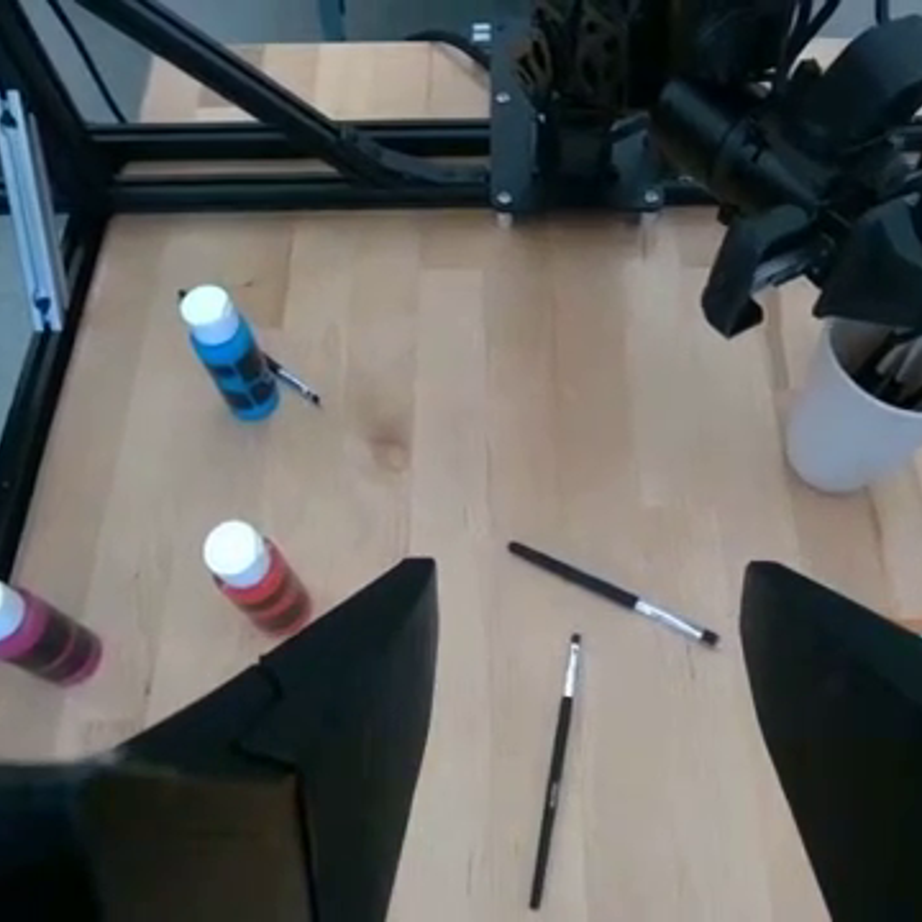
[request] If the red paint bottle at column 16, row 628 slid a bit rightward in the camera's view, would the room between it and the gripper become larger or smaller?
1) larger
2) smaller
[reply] 2)
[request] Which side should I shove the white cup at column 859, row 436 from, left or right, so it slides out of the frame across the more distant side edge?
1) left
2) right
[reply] 2)
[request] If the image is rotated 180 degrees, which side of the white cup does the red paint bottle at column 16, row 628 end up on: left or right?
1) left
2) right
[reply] 2)
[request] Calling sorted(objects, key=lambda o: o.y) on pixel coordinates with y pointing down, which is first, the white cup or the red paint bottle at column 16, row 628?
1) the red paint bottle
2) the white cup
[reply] 2)
